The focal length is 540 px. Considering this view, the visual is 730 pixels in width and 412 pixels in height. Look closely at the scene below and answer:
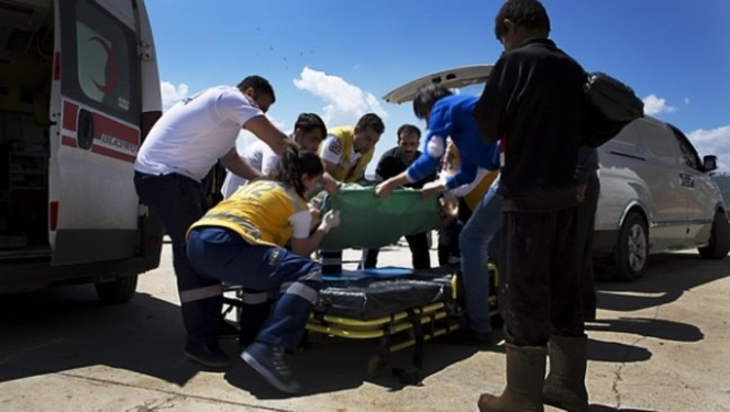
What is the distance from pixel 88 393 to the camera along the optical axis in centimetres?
270

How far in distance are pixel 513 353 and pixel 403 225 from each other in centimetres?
190

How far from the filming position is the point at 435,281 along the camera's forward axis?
3381 millimetres

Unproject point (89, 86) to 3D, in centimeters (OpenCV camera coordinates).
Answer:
(-185, -80, 363)

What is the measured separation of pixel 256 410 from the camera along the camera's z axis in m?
2.46

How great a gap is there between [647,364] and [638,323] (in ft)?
3.87

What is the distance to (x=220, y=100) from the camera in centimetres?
314

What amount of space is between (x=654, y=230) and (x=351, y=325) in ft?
16.6

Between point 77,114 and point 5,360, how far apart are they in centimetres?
155

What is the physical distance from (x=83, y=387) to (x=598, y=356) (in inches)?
117

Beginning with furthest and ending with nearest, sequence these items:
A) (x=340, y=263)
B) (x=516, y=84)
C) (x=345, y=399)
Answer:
(x=340, y=263) → (x=345, y=399) → (x=516, y=84)

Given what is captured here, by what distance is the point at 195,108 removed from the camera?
3.21 metres

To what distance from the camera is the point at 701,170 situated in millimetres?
7625

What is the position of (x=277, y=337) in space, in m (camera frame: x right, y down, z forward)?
(-0.43, 0.65, 2.69)

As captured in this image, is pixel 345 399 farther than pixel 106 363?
No

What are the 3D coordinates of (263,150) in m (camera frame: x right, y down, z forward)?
(-0.81, -0.44, 4.31)

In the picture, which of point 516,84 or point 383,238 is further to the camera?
point 383,238

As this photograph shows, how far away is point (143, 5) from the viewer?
4.30 metres

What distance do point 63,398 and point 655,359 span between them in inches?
132

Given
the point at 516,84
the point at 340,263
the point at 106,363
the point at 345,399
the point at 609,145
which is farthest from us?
the point at 609,145

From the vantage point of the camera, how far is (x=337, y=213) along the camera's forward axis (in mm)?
3221

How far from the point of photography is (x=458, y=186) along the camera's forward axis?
12.6 feet
